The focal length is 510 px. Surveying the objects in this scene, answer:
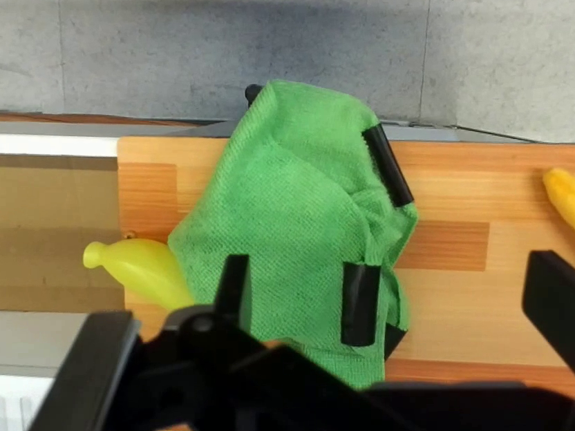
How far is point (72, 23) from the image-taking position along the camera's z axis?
0.88 meters

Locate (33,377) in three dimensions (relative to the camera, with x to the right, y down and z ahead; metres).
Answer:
(-0.172, 0.110, 0.350)

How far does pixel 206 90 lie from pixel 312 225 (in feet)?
2.13

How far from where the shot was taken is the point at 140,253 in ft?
1.00

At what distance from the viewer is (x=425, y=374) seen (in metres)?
0.31

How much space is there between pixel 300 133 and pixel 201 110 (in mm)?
622

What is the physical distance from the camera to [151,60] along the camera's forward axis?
869mm

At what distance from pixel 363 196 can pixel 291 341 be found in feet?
0.28

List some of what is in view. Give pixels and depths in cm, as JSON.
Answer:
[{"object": "wooden counter", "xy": [457, 298], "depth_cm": 30.1}, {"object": "green towel", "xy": [291, 208], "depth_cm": 27.2}, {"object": "yellow banana-like toy", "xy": [146, 271], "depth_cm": 30.2}]

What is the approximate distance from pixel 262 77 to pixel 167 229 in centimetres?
57.1

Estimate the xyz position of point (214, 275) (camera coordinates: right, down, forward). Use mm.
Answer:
(-40, 33, 277)

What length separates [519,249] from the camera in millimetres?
293

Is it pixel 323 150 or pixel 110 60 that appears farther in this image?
pixel 110 60

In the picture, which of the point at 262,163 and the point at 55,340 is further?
the point at 55,340

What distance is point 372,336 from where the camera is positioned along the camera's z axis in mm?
261

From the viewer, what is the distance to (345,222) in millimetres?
266

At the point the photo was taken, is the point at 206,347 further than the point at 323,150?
No

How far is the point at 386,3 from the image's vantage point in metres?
0.78
